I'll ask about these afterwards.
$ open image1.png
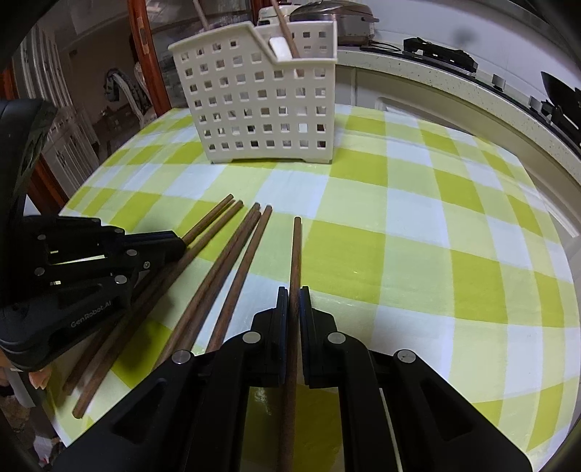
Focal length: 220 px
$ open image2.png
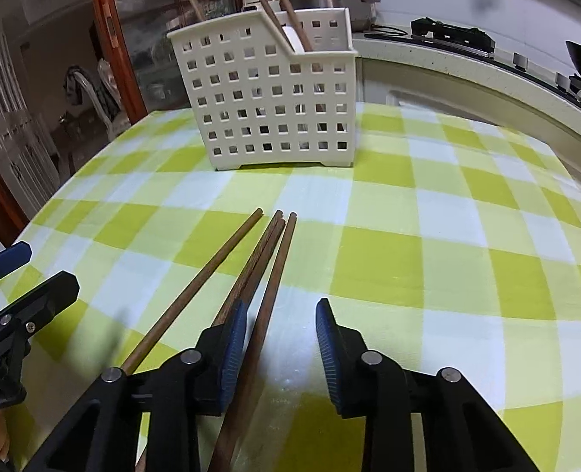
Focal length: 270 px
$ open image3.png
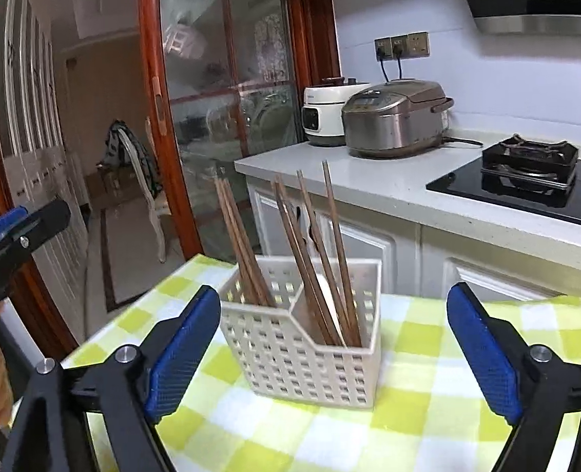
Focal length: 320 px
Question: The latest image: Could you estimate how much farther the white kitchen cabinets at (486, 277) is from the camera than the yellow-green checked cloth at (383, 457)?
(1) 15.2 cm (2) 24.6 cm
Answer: (2) 24.6 cm

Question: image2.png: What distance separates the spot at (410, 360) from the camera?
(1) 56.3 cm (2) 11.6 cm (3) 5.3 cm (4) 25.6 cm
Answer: (2) 11.6 cm

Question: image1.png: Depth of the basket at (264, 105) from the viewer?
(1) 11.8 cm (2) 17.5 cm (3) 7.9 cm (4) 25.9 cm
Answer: (2) 17.5 cm

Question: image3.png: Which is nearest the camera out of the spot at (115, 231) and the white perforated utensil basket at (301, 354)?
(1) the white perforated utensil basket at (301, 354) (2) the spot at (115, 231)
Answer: (1) the white perforated utensil basket at (301, 354)

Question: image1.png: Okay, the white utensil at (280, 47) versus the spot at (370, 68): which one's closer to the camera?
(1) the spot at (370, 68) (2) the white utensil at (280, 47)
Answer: (2) the white utensil at (280, 47)

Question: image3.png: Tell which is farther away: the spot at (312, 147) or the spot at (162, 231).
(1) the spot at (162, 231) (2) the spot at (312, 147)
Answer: (1) the spot at (162, 231)

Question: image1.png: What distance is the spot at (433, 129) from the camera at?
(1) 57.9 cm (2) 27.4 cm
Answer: (2) 27.4 cm

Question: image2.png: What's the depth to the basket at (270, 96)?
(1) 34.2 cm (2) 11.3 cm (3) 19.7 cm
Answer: (3) 19.7 cm

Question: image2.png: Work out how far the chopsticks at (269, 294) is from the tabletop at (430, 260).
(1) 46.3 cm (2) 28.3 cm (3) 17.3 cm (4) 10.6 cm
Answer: (4) 10.6 cm

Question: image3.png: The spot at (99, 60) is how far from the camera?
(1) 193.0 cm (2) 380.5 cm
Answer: (2) 380.5 cm

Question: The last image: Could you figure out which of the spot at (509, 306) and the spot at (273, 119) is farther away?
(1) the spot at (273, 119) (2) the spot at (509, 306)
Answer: (1) the spot at (273, 119)

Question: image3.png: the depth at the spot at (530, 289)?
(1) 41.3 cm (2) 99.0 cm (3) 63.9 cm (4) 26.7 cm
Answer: (1) 41.3 cm

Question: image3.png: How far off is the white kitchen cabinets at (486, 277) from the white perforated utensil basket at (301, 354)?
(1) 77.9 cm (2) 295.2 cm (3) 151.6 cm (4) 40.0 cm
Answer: (4) 40.0 cm

